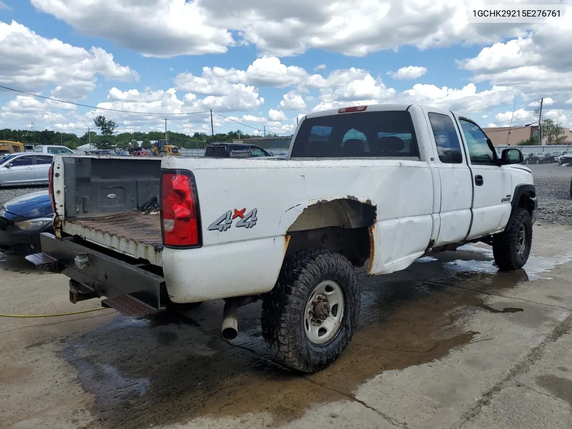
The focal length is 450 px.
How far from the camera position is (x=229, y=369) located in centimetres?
339

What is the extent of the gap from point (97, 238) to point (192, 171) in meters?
1.32

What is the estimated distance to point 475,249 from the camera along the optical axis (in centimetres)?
792

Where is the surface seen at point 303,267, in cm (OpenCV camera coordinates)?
(12, 36, 308)

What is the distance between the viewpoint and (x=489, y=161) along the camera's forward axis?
5.36 m

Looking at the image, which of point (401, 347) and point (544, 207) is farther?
point (544, 207)

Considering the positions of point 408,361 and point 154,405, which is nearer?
point 154,405

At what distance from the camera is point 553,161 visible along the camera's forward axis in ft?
154

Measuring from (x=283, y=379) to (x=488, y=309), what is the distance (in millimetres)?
2604

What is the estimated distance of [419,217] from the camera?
402cm

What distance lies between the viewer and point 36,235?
20.1ft

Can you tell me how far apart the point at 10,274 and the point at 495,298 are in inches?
244

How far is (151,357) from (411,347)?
2139mm

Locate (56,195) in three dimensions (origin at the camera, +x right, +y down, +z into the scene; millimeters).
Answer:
(-1941, -164, 3812)

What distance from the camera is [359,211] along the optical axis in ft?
11.7

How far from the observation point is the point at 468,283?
5754mm

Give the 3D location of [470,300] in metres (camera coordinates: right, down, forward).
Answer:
(2.06, 0.97, 5.03)

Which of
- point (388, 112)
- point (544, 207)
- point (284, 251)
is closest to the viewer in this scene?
point (284, 251)

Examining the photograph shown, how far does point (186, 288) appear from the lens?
2.53 m

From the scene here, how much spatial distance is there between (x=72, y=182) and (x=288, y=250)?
1.98 meters

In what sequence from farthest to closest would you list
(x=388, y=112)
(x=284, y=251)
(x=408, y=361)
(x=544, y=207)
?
(x=544, y=207) → (x=388, y=112) → (x=408, y=361) → (x=284, y=251)

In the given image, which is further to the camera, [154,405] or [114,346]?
[114,346]

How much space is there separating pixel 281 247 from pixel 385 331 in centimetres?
178
